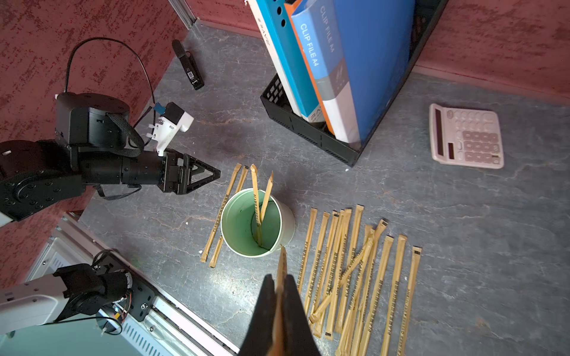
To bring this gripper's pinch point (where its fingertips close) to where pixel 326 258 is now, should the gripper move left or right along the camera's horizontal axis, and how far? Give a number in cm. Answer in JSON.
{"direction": "right", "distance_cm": 9.6}

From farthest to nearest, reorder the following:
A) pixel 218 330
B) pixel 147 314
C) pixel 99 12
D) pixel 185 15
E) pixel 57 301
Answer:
pixel 185 15, pixel 99 12, pixel 147 314, pixel 218 330, pixel 57 301

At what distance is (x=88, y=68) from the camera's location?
545 mm

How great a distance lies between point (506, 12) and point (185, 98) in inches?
29.49

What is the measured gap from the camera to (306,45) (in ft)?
0.819

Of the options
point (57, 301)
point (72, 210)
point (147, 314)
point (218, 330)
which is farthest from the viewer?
point (72, 210)

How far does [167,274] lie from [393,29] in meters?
0.680

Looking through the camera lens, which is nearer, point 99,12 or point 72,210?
point 99,12

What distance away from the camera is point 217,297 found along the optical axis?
46.0 centimetres

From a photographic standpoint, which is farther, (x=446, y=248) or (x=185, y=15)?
(x=185, y=15)

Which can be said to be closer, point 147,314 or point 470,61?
point 470,61

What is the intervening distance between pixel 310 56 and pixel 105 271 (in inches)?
26.20

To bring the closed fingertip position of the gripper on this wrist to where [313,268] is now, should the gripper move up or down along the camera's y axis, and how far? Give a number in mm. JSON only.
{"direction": "down", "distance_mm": 138}

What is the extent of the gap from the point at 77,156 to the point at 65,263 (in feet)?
1.660

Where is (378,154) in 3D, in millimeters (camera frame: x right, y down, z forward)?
(226, -44, 467)

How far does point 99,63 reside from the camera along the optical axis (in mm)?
560

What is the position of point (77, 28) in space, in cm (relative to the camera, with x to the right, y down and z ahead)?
(-51.1, -34.0, 50.0)

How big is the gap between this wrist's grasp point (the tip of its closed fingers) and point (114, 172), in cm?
33.9

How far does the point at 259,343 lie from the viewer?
6.1 cm

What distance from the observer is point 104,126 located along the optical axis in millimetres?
273

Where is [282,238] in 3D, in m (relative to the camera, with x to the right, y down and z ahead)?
(0.001, 0.110, 0.370)

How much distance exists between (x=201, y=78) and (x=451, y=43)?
648 mm

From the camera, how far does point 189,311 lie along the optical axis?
18.27 inches

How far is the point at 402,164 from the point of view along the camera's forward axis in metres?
0.450

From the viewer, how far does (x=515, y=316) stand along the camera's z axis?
0.351m

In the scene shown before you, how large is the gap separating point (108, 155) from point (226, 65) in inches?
17.46

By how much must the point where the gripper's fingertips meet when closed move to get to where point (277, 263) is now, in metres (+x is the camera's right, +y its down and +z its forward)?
(-0.010, 0.136, 0.356)
